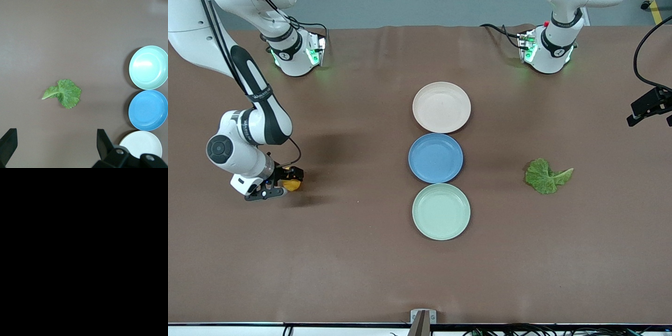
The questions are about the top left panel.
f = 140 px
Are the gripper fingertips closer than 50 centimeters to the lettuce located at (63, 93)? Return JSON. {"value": true}
